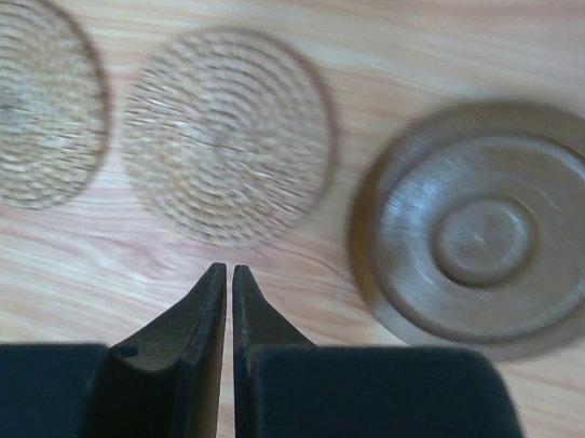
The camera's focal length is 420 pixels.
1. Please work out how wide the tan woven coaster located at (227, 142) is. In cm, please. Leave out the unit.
9.7
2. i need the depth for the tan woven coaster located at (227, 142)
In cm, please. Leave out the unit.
18.8
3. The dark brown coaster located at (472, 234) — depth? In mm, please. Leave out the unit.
169
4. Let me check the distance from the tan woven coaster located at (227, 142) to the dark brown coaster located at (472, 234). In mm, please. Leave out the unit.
110
